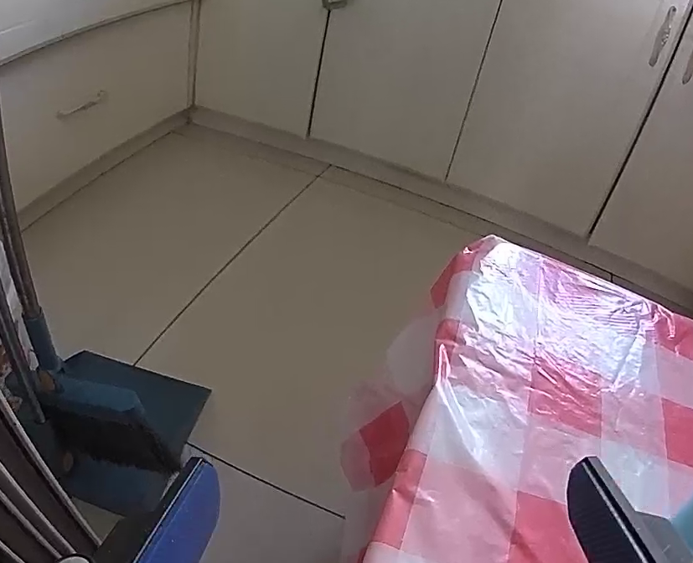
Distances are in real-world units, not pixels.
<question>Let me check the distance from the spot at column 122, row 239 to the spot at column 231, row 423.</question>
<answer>0.507 m.</answer>
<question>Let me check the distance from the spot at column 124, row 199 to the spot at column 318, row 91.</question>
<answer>0.529 m.</answer>
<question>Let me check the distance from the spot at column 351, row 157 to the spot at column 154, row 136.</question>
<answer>0.541 m.</answer>
